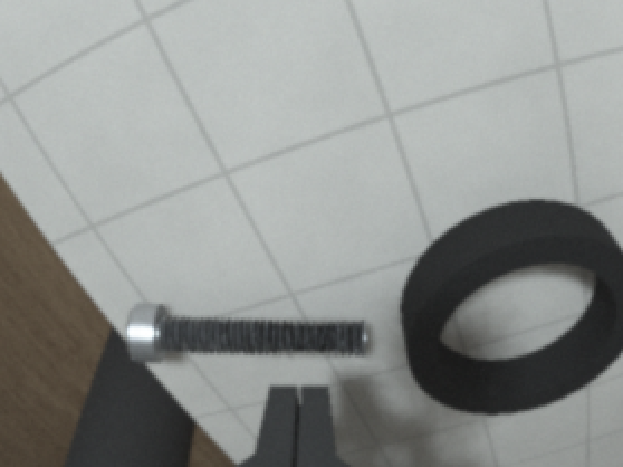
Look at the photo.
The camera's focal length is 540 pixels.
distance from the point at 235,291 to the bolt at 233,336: 19 millimeters
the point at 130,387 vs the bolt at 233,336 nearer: the bolt at 233,336
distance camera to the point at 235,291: 219 millimeters
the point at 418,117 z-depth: 175 millimeters
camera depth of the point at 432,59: 164 millimeters
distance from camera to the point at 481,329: 230 millimeters
